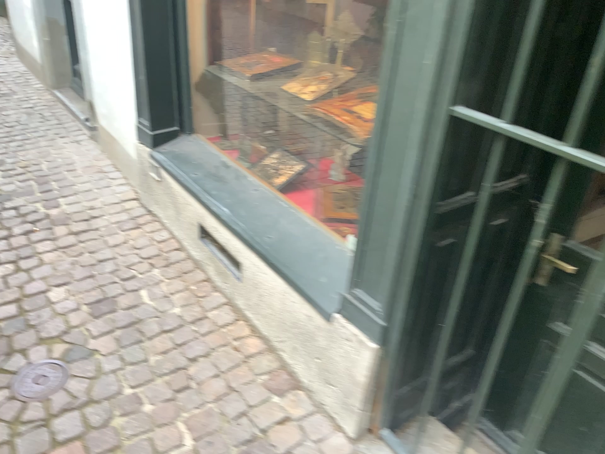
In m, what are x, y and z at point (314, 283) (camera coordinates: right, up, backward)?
(0.05, -0.18, -1.64)

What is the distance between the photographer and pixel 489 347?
1940 mm

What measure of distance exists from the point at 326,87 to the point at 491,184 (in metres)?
1.01

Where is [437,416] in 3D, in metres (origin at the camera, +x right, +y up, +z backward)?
(0.57, -0.76, -2.04)

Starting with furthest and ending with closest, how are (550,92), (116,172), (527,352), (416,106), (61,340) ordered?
(116,172)
(61,340)
(527,352)
(550,92)
(416,106)

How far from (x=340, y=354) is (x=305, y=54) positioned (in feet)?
5.37

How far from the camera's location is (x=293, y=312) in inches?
66.1

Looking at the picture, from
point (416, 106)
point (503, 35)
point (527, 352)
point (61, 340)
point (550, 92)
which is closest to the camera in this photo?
point (416, 106)

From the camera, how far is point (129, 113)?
8.72ft

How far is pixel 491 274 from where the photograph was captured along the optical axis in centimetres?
176

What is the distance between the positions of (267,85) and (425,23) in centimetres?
122

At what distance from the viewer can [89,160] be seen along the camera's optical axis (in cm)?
329

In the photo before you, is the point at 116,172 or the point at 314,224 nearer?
the point at 314,224

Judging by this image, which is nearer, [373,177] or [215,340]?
[373,177]

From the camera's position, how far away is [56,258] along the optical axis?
2373 millimetres

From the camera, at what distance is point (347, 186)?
7.23 ft

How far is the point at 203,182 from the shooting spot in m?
2.24

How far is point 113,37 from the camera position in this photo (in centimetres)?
268

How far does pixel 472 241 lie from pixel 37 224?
2201mm

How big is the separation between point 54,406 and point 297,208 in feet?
3.70

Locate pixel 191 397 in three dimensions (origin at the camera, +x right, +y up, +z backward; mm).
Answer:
(-364, -583, -1726)

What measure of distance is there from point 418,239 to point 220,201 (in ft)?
3.41

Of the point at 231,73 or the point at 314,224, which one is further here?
the point at 231,73
